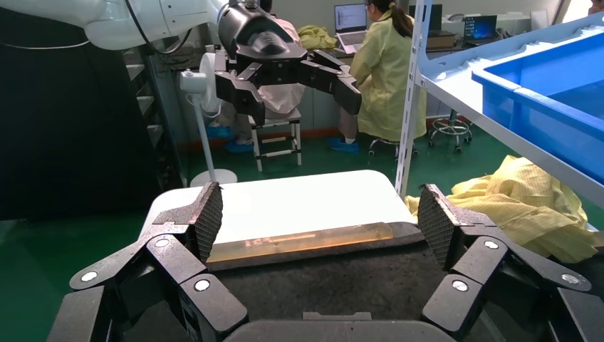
Prompt: How far does the spot at (563,137) lie from the point of view of this shot, in metres? Answer in JSON.
Response: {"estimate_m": 0.32}

Prompt: Can you tell how far the spot at (70,195) is from the camera, in metres? Answer in JSON.
Response: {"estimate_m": 1.84}

Prompt: How far away from the viewer does the spot at (480,192) sit, in metres? Answer in JSON.
Response: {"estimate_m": 0.73}

Prompt: camera to the spot at (293,163) distance pls
Answer in metres. Answer in JSON.
Response: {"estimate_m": 2.41}

Prompt: What's the range from the camera to the spot at (182,107), in metres? Answer in JSON.
Response: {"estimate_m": 2.34}

Prompt: For the spot at (377,157) and the spot at (397,45), whose distance to the camera is larger? Answer in JSON.
Response: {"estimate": "spot at (377,157)"}

